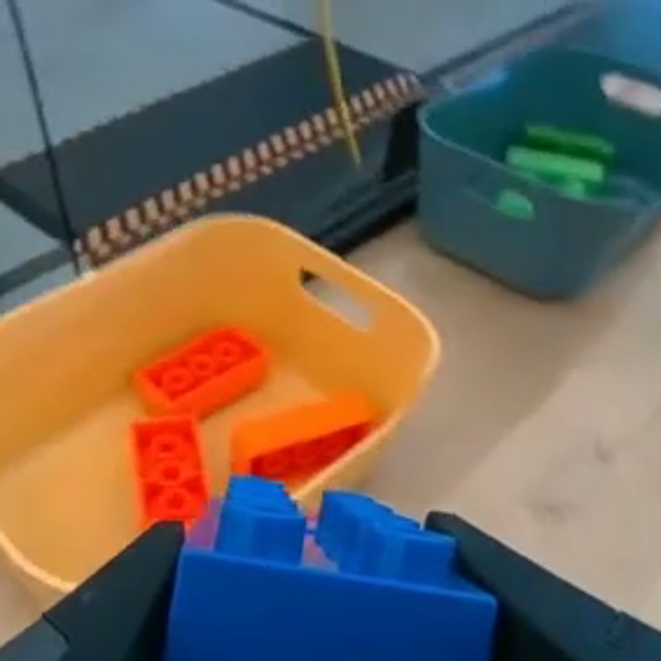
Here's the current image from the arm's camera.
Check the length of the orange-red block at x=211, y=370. approx. 7.0 centimeters
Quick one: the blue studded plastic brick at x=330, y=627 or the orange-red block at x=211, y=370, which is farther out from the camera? the orange-red block
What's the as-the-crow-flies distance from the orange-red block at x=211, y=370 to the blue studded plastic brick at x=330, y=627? approx. 31.5 centimeters
